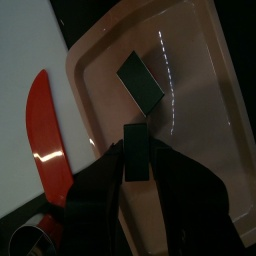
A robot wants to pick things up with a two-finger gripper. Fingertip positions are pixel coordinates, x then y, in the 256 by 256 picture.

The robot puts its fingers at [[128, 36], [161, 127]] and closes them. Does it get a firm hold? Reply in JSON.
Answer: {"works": true}

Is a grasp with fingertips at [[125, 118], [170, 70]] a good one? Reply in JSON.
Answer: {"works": true}

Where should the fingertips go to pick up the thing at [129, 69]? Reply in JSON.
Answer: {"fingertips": [[125, 106], [157, 65]]}

